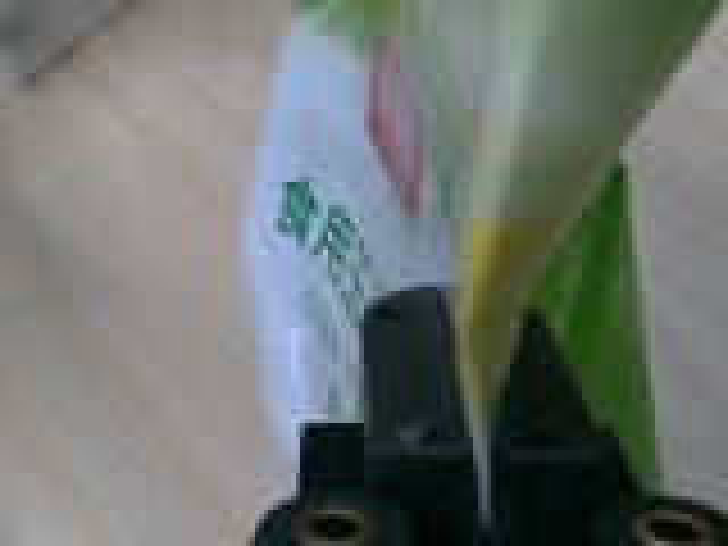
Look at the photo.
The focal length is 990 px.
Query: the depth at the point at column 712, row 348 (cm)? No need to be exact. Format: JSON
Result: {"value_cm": 26}
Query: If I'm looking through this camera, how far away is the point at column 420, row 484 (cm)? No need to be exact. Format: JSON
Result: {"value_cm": 8}
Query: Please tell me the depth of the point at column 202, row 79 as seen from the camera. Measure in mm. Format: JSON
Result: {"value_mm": 360}
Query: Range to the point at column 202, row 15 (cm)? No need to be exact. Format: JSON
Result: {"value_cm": 38}
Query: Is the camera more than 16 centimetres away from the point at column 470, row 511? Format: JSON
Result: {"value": false}
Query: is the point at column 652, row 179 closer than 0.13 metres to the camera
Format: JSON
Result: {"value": false}
